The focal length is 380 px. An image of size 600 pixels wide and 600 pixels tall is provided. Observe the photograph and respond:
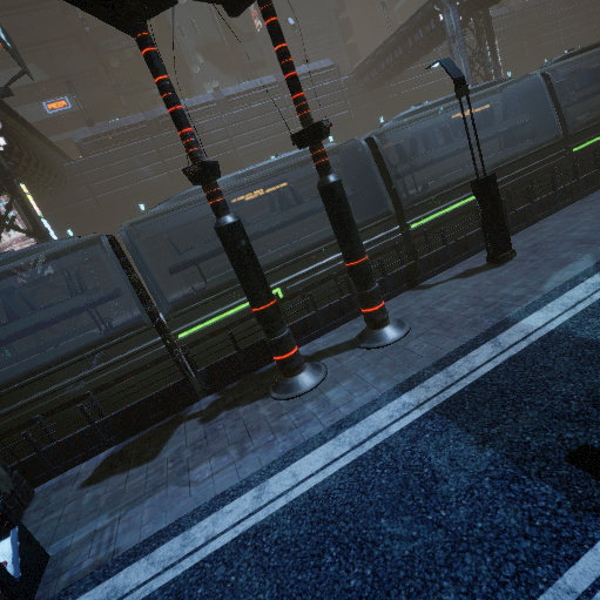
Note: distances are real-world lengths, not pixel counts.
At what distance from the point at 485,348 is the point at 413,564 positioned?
4.32 meters

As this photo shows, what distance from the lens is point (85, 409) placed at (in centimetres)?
918

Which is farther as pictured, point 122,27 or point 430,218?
point 430,218

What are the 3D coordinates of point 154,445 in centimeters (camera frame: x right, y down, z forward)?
(-322, 328, 866)

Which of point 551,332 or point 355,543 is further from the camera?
point 551,332

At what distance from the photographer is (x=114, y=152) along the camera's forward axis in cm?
3113

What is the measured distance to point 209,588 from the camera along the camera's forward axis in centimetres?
463

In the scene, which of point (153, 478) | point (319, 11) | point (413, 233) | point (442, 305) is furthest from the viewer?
point (319, 11)

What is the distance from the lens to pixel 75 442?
9.22 m

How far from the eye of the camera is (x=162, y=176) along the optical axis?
32.4 metres

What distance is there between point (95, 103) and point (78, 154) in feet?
18.9

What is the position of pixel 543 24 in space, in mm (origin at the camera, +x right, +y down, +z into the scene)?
(28289, -31933, 42079)

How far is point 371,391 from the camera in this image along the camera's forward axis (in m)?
7.14

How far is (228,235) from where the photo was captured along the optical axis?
299 inches

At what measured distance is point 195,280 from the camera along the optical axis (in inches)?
686

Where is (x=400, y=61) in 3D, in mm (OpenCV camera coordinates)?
(8421, -19542, 30706)

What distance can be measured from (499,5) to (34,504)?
59820mm

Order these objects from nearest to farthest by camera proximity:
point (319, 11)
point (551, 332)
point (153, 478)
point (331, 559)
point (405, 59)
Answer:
point (331, 559)
point (551, 332)
point (153, 478)
point (405, 59)
point (319, 11)

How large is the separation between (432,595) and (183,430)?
21.6 ft

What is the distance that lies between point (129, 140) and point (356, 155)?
2567 centimetres

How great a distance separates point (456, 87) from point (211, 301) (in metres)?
8.64

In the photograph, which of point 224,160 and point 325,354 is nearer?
point 325,354

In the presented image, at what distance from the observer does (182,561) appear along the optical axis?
521cm
